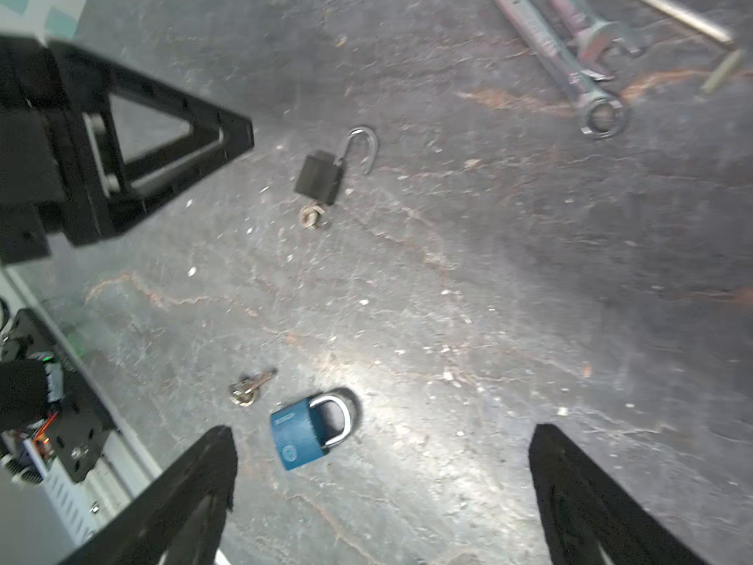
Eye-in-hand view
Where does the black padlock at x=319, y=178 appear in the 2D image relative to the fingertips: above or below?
above
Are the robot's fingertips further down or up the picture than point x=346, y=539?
up
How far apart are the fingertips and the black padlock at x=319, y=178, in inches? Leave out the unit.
8.0
